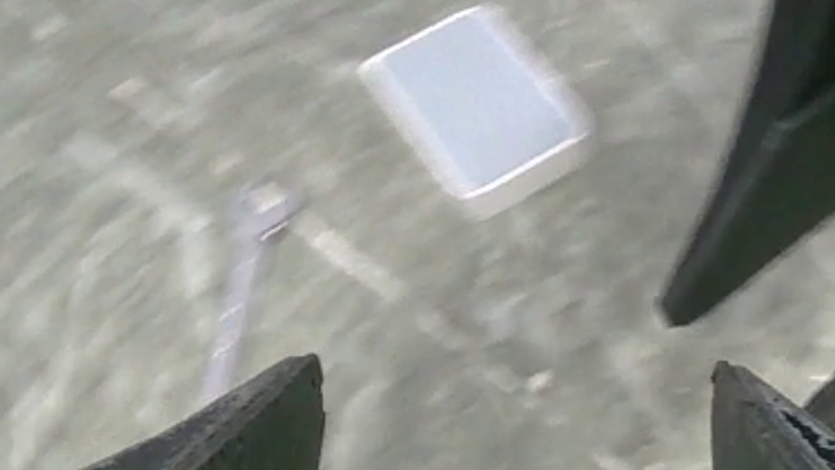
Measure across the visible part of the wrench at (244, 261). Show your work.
True size ≈ 9.6 cm
Opposite edges: (205, 368), (273, 184)
Size in the image = √((273 − 205)² + (368 − 184)²) = 196 px
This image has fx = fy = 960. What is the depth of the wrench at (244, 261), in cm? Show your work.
Distance = focal length × true size / size in the image = 960 × 9.6 / 196 = 47.0 cm
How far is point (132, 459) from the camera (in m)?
0.101
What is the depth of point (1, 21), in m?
0.545
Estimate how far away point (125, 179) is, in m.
0.481
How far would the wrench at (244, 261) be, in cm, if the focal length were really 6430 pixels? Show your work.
Distance = focal length × true size / size in the image = 6430 × 9.6 / 196 = 314.9 cm
